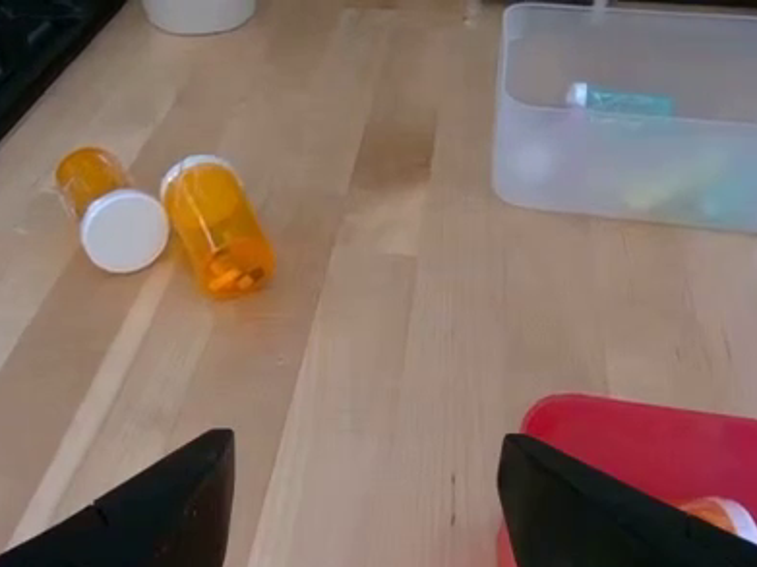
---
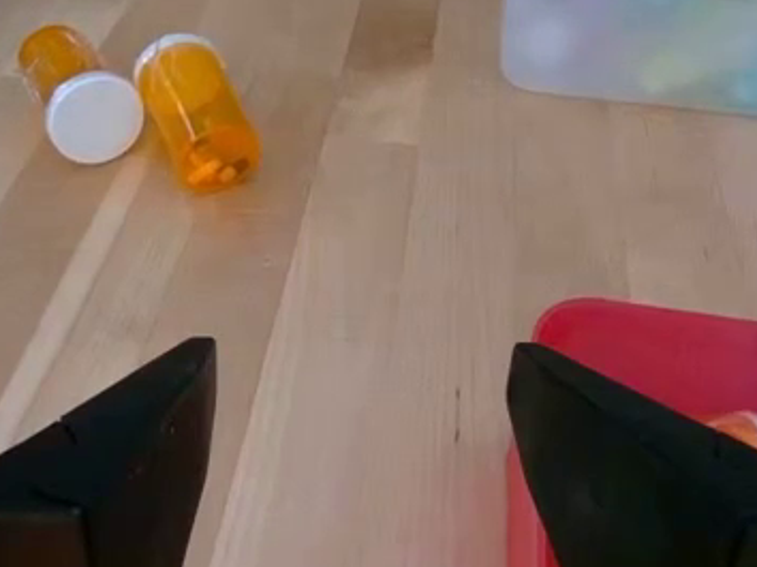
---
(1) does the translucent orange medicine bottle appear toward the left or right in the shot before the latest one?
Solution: left
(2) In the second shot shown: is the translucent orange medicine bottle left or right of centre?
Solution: left
